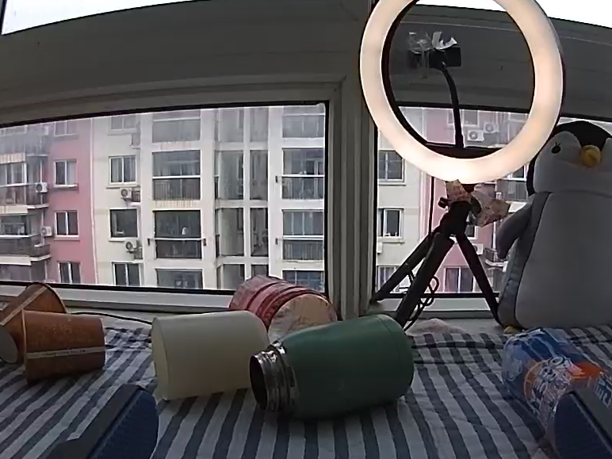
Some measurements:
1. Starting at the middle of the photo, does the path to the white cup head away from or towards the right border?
away from
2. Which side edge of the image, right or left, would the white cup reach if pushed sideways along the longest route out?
right
